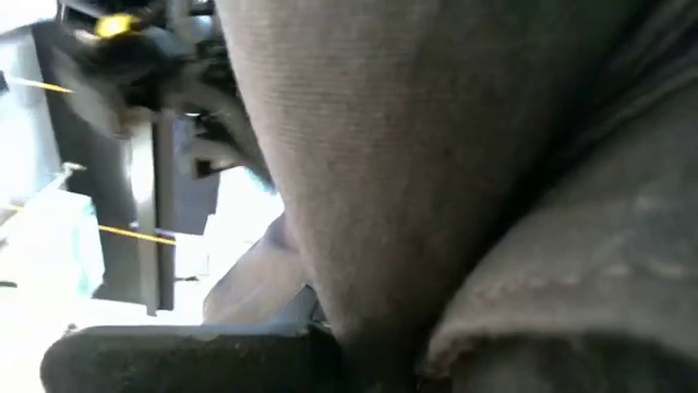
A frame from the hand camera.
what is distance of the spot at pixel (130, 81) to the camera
0.227 m

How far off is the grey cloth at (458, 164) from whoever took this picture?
0.058 m

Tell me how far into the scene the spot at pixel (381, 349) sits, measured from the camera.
0.067 m

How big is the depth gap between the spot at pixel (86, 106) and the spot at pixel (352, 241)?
0.169 m

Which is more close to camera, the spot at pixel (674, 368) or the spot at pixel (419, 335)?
the spot at pixel (674, 368)

